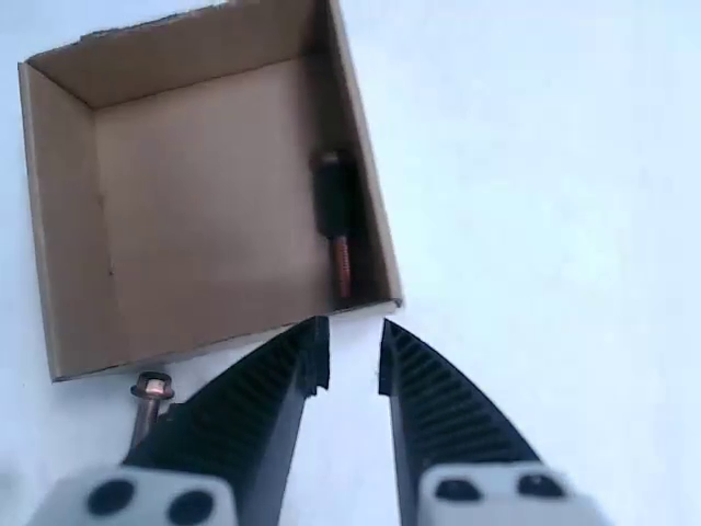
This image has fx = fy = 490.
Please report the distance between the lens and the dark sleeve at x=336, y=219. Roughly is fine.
The dark sleeve at x=336, y=219 is at a depth of 25 centimetres.
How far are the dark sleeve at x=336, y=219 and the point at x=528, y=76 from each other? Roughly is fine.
Measured point to point, the dark sleeve at x=336, y=219 and the point at x=528, y=76 are 13 centimetres apart.
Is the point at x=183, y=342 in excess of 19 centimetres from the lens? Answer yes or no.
Yes
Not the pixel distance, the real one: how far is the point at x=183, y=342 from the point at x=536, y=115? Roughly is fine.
A straight line from the point at x=183, y=342 to the point at x=536, y=115 would be 21 centimetres long.
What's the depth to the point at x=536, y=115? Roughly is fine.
Along the camera's viewing axis, the point at x=536, y=115 is 26 centimetres out.
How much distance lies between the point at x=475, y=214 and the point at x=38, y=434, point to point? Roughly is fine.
In the real scene, the point at x=475, y=214 and the point at x=38, y=434 are separated by 25 centimetres, point to point.
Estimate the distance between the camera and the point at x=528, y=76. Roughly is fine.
Measured from the camera, the point at x=528, y=76 is 26 centimetres away.
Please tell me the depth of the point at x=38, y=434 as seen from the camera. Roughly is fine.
The camera sees the point at x=38, y=434 at a depth of 25 centimetres.
